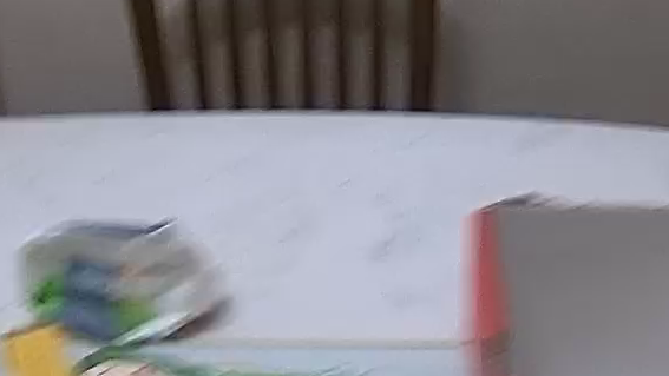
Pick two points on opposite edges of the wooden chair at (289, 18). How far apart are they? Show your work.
True span ≈ 44.4 cm
Edges: (129, 18), (439, 19)
Span in pixels = √((439 − 129)² + (19 − 18)²) = 310 px
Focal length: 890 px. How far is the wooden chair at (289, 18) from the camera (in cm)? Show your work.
Distance from the camera = focal length × true span / span in pixels = 890 × 44.4 / 310 = 127.5 cm
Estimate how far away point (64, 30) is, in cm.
136.8
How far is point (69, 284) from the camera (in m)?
0.505
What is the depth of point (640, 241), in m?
0.407
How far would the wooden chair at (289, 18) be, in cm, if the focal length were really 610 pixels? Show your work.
Distance from the camera = focal length × true span / span in pixels = 610 × 44.4 / 310 = 87.4 cm
